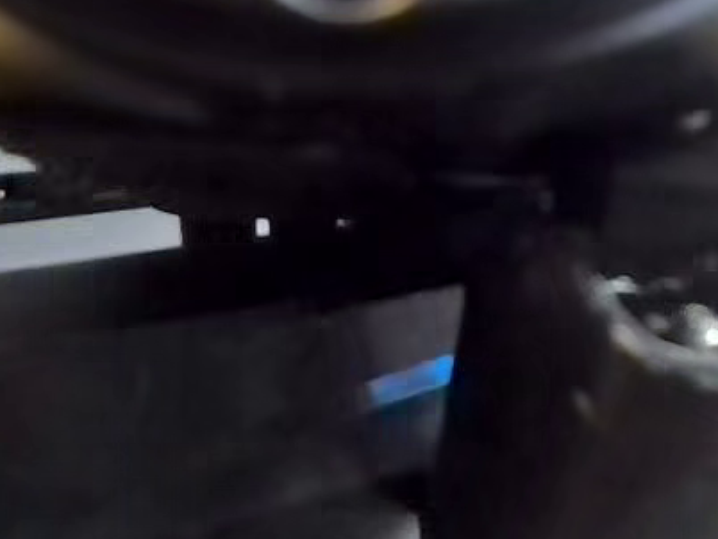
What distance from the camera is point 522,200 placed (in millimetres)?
62

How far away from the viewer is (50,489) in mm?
63

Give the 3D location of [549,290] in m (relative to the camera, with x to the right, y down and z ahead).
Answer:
(0.018, 0.002, 0.052)

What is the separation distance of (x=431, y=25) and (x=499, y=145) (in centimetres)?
1.4

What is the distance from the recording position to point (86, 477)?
0.065m

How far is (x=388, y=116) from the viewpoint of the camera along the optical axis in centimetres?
5.2

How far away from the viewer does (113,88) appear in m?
0.050

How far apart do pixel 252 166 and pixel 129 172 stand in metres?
0.014

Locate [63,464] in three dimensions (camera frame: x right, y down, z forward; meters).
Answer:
(-0.037, 0.024, 0.063)

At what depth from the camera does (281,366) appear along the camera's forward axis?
6.9cm

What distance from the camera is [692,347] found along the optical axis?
5.0 cm

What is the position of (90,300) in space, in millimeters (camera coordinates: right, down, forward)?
(-34, 4, 66)

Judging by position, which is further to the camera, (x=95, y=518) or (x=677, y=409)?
(x=95, y=518)

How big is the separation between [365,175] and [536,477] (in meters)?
0.036

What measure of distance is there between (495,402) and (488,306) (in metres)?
0.011

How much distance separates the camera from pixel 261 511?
0.074 metres

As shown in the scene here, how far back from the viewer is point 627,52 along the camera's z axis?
0.049 m

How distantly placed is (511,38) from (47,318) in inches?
2.29

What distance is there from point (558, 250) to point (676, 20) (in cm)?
2.1
